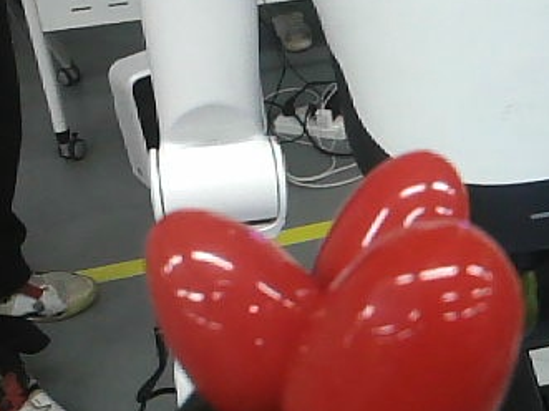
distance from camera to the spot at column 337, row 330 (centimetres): 8.0
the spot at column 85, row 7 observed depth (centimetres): 226.0
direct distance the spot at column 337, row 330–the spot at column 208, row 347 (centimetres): 1.9
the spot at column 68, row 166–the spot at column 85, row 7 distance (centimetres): 45.8
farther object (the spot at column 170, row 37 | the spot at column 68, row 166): spot at column 68, row 166
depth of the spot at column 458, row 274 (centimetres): 7.6
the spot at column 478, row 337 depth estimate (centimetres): 7.6
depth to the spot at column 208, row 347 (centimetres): 9.2
